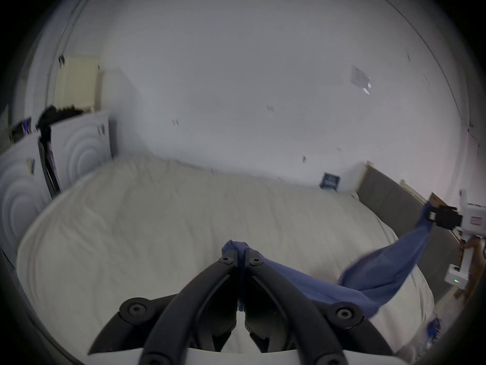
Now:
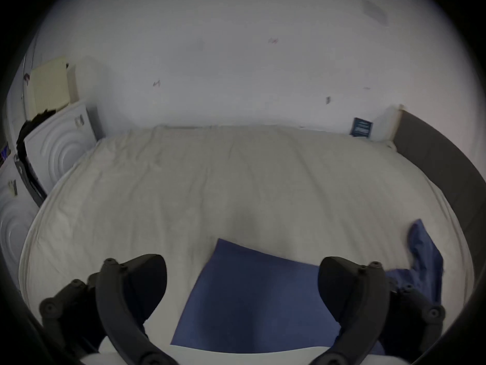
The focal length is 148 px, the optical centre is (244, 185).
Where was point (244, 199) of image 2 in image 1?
[234, 223]
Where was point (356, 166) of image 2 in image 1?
[310, 212]
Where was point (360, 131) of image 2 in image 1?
[328, 184]
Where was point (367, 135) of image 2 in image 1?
[334, 188]
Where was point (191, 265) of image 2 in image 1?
[206, 251]
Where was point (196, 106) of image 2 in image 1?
[203, 150]
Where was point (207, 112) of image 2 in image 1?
[209, 156]
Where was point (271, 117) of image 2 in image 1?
[257, 168]
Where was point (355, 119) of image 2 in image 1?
[325, 174]
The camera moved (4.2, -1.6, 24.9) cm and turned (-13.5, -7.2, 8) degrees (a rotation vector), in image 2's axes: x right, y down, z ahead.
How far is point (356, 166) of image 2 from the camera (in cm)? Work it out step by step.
Same point in image 1: (310, 212)
Lens distortion: too large to triangulate
Estimated depth ≈ 41.4 cm
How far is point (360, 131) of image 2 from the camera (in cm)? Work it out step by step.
Same point in image 1: (328, 184)
Lens distortion: too large to triangulate
Estimated depth ≈ 74.8 cm
